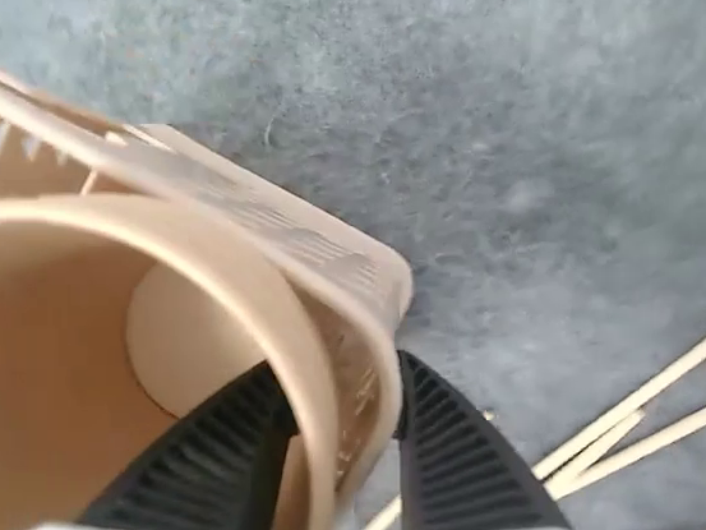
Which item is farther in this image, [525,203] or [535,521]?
[525,203]

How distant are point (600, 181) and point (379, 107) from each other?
0.099 m

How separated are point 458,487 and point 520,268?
16.8 centimetres

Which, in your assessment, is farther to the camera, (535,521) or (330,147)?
(330,147)

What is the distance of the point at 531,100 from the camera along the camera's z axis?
0.248 metres

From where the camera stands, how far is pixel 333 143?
26.4 centimetres

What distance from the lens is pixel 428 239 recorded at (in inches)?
9.96

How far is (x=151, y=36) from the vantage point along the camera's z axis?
0.280m

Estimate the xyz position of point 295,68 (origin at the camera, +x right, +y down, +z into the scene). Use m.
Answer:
(-0.027, -0.091, 0.268)

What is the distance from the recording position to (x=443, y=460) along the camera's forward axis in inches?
3.78

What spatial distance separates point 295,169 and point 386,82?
5.6 cm

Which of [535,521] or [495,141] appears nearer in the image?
[535,521]

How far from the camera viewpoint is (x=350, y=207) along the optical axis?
260 mm

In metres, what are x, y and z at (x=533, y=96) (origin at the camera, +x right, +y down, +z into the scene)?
(0.077, -0.072, 0.248)

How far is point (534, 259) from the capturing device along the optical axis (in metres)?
0.244

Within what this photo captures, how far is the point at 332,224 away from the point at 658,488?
0.557 feet

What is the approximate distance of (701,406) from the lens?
232 millimetres

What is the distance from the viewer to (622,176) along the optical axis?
0.241m

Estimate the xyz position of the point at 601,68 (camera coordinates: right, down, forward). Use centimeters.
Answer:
(10.4, -8.2, 24.4)

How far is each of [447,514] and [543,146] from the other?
0.641 feet

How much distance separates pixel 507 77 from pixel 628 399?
142 mm
